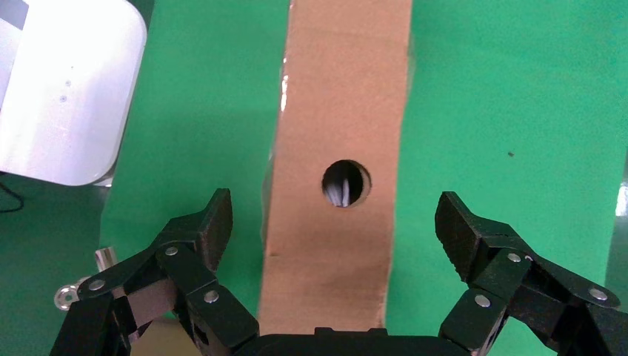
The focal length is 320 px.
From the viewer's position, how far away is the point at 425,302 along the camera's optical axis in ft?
1.236

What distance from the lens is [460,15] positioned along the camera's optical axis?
15.83 inches

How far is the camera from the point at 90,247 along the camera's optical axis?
375 mm

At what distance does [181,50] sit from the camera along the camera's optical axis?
375 millimetres

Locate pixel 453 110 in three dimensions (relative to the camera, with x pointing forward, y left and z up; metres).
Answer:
(0.392, -0.167, 0.087)

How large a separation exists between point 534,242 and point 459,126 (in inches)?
6.34

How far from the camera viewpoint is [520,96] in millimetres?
391

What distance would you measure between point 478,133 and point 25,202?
1.787 ft

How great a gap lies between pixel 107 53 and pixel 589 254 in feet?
1.999

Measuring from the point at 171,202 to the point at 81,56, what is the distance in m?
0.194

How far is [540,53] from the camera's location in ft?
1.294

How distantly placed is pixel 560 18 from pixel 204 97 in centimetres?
44.8

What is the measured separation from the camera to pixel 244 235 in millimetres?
373

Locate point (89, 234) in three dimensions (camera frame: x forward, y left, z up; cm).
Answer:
(37.5, 26.5, -6.2)

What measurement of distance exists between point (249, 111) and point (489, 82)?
29.4cm

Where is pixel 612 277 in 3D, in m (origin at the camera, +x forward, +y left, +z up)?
(0.377, -0.349, -0.112)

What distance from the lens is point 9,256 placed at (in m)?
0.374

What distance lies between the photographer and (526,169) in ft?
1.254
